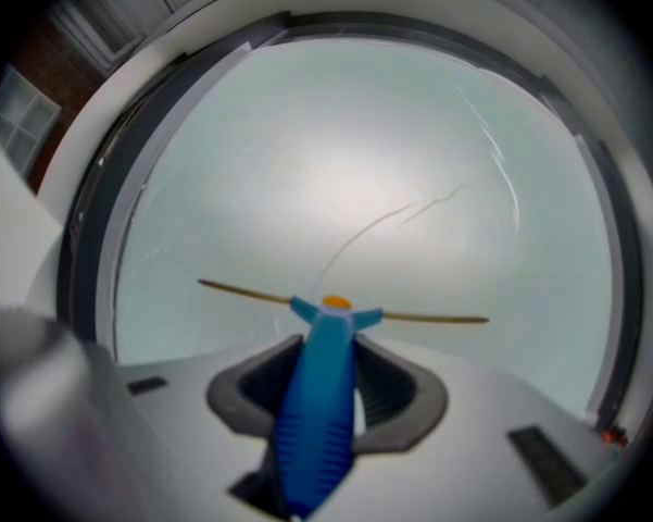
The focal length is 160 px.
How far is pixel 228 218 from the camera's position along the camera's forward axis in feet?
0.688

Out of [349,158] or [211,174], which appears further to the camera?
[211,174]

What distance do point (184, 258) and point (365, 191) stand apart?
287 mm

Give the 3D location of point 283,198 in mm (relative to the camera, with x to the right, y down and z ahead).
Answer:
(-58, -83, 204)

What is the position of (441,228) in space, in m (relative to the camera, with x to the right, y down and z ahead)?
(0.142, -0.039, 0.175)

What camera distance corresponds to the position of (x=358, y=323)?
0.384 feet

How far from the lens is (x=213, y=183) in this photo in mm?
225

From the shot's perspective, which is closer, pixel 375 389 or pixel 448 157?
pixel 375 389

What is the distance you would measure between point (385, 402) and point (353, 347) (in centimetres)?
3.7

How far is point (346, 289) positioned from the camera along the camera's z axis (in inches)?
7.00

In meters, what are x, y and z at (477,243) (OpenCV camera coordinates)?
(0.196, -0.022, 0.167)

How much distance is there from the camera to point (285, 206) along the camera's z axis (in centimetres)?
20.1

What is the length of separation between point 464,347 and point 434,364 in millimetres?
45

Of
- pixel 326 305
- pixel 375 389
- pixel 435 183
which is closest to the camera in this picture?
pixel 375 389

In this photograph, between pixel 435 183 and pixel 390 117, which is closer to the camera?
pixel 435 183

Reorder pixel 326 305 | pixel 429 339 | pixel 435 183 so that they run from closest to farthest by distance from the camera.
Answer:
1. pixel 326 305
2. pixel 429 339
3. pixel 435 183

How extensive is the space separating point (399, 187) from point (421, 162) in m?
0.060

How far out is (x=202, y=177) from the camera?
23.1cm

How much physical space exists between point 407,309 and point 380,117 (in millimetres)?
293

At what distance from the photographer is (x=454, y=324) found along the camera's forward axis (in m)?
0.157

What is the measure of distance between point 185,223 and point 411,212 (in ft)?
1.127

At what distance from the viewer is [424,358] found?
15.6cm

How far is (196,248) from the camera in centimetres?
21.0
